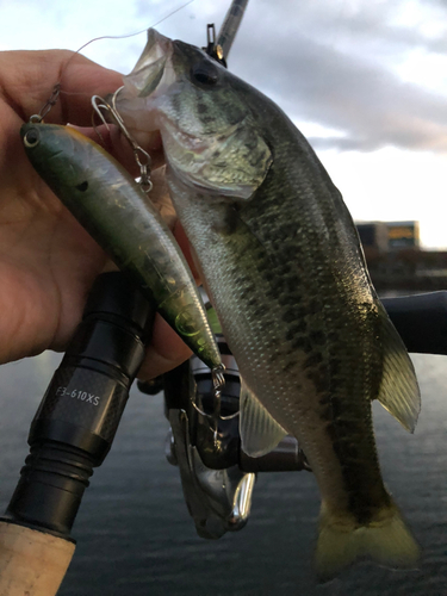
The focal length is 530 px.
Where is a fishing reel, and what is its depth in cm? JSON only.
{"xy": [215, 442], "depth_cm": 24.8}
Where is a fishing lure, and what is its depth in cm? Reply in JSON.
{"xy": [124, 229], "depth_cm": 16.4}
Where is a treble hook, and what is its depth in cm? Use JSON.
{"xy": [122, 126], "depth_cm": 17.1}
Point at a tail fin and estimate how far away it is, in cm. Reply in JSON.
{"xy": [364, 542], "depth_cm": 18.2}
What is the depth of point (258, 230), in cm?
17.9
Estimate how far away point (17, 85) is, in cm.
20.3
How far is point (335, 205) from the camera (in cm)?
18.2
